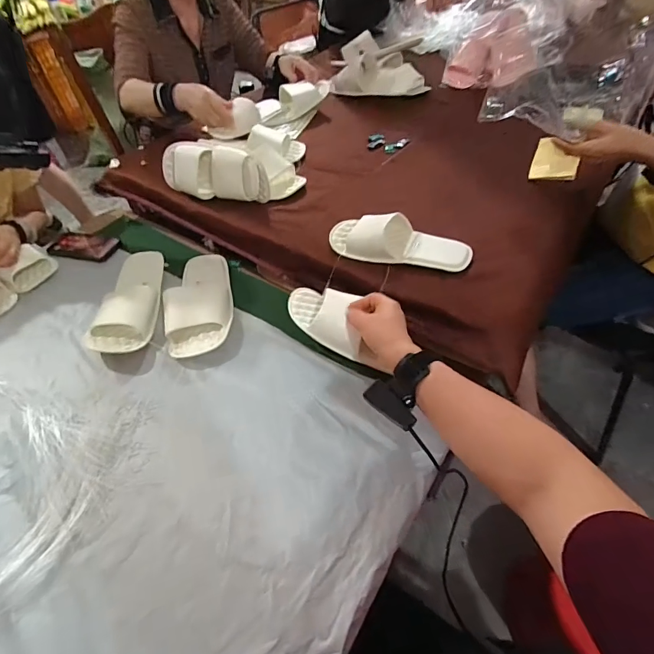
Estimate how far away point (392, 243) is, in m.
0.627
